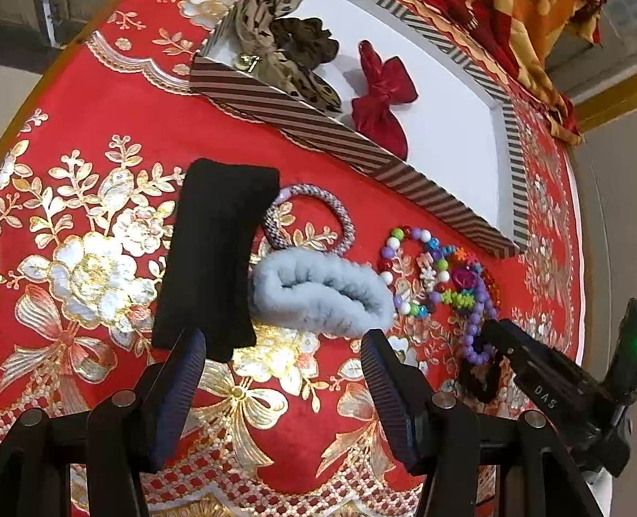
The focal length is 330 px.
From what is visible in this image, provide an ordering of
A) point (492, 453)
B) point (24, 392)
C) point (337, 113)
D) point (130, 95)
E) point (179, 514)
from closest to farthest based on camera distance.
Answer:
point (492, 453) < point (24, 392) < point (179, 514) < point (130, 95) < point (337, 113)

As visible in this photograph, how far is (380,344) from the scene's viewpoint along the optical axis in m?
0.110

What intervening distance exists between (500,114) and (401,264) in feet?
0.951

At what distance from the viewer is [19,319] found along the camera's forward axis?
4.84 inches

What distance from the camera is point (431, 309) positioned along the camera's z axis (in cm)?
24.4

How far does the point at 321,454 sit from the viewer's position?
19.3 centimetres

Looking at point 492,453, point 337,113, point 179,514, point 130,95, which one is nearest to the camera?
point 492,453

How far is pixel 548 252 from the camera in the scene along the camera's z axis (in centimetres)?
39.7

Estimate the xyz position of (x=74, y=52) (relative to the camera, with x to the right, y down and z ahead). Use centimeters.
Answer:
(-15.9, -14.1, 14.4)

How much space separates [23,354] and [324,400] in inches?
7.31

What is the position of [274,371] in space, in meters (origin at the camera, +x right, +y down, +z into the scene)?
(-0.025, 0.068, 0.189)

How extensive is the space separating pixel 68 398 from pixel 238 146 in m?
0.187

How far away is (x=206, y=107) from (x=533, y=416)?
23.5 cm

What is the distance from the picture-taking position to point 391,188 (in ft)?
0.829

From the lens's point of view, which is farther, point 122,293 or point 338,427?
point 338,427

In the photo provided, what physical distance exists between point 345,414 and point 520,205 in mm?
275

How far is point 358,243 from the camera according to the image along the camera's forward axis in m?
0.232

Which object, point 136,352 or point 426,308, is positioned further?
point 426,308

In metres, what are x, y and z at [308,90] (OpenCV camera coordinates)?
(-0.005, -0.117, 0.210)

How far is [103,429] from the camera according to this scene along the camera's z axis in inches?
2.30

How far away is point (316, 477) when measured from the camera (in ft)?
0.615

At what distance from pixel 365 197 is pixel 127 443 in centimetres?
21.9

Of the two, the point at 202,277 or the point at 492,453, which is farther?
the point at 202,277
